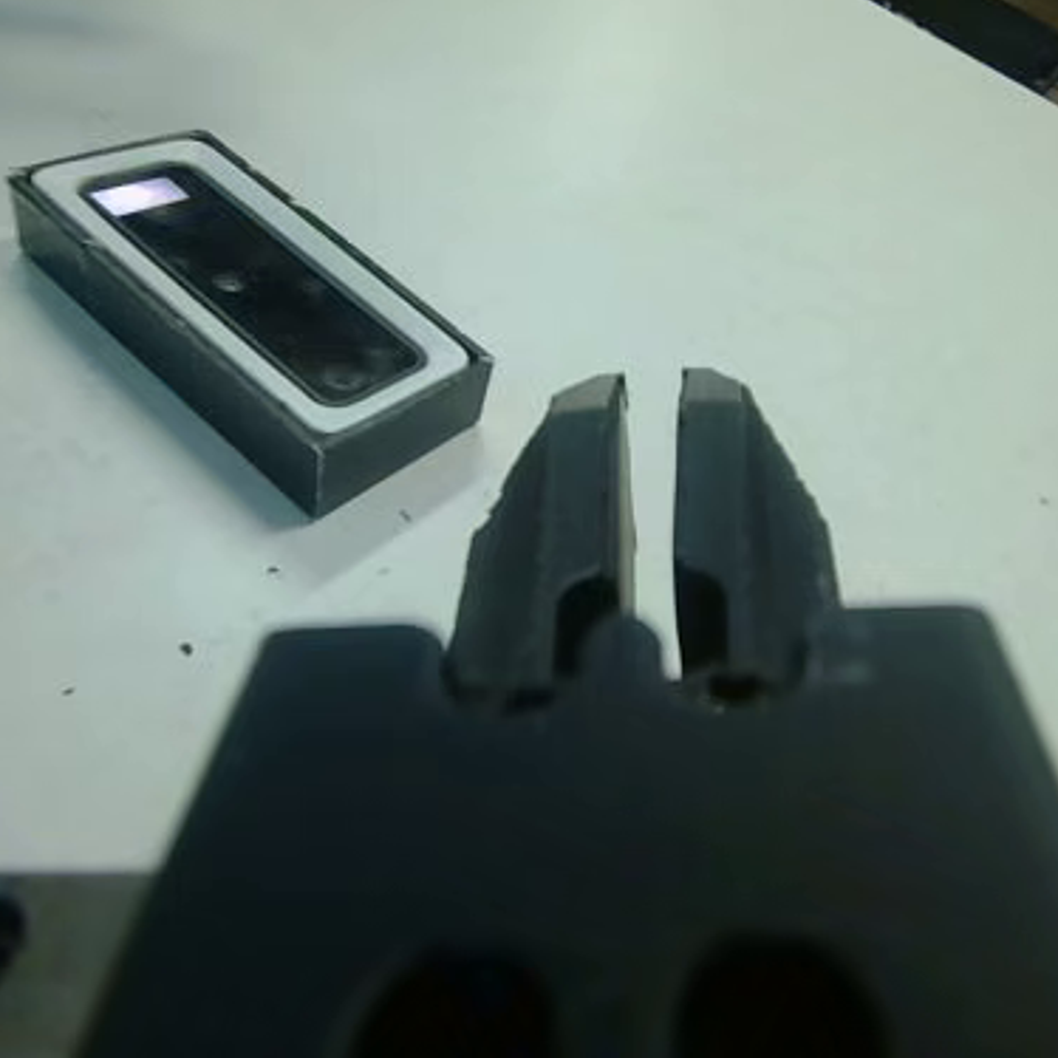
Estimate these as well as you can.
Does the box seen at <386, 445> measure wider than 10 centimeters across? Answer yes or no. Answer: no
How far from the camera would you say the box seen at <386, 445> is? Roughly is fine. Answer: 18 centimeters
